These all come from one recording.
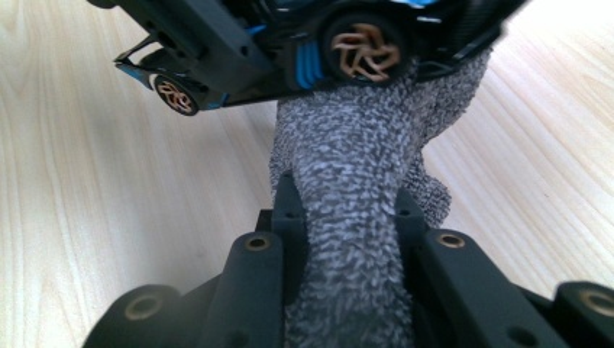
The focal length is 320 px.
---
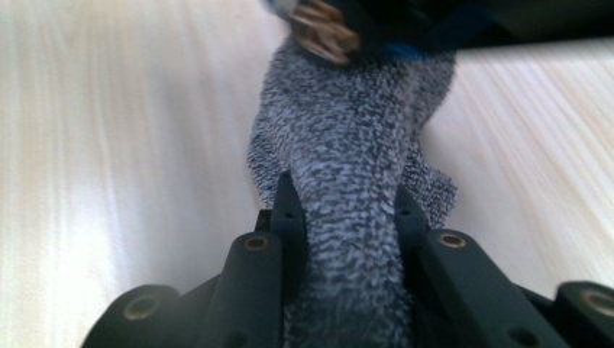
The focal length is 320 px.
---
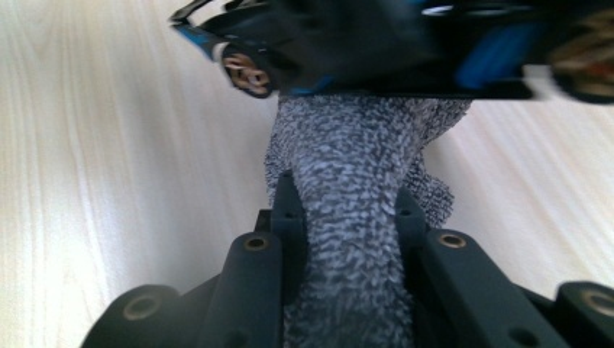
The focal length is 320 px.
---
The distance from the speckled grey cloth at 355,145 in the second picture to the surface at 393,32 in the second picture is 2.7 centimetres.
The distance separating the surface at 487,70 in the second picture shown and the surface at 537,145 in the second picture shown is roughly 4.8 centimetres.
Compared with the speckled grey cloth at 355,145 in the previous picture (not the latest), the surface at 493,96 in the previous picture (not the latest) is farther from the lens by 8.4 centimetres.
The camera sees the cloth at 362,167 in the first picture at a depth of 7.7 centimetres.
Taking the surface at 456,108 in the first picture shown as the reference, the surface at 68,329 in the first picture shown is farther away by 4.3 centimetres.
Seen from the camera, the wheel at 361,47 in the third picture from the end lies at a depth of 8.5 centimetres.
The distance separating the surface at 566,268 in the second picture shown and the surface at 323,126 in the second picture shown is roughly 12.7 centimetres.
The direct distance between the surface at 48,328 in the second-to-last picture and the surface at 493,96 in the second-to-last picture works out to 23.7 centimetres.
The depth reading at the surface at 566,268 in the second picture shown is 13.1 centimetres.
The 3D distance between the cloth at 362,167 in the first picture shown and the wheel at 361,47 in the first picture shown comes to 3.4 centimetres.
